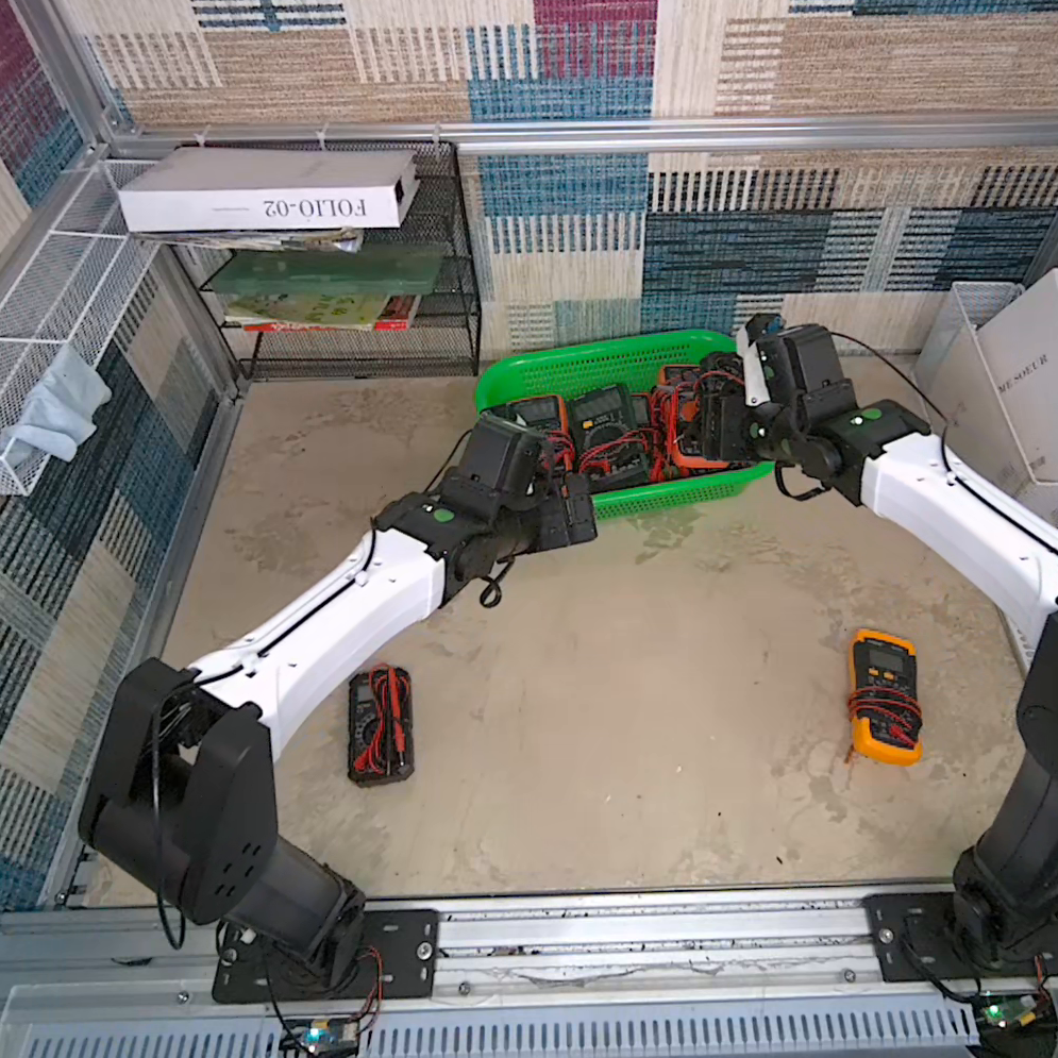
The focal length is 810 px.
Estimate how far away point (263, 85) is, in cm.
91.3
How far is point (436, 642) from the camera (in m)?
0.955
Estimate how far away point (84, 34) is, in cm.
87.0
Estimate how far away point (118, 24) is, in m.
0.859
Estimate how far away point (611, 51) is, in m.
0.897
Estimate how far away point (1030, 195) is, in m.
1.059
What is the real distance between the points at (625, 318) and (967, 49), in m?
0.543
